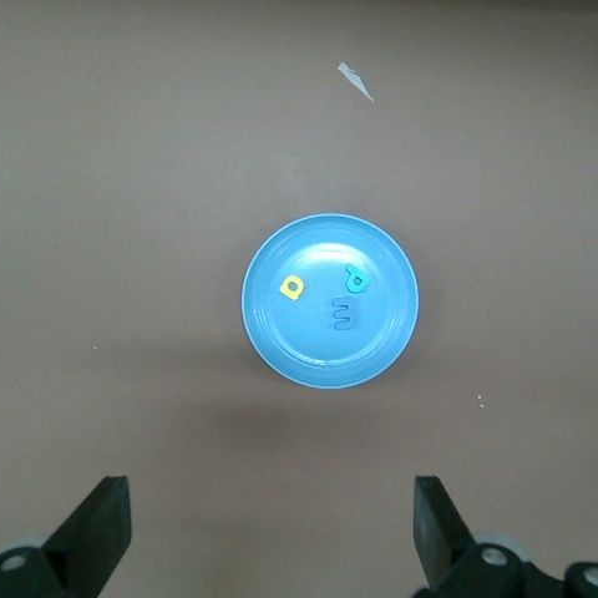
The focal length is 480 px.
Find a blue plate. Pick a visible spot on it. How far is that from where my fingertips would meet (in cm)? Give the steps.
Where the fingertips would meet: at (273, 487), depth ≈ 16.4 cm
Blue plate: at (329, 289), depth ≈ 55.8 cm
Forward = object depth − fingertip depth = 55.8 − 16.4 = 39.4 cm
Right of the fingertips ≈ 4.0 cm
Down from the fingertips ≈ -7.9 cm
Total distance = √(forward² + right² + down²) = √(39.4² + 4.0² + (-7.9)²) = 40.4 cm
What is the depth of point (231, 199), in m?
0.552
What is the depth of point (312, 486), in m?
0.591
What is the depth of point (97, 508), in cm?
12.7
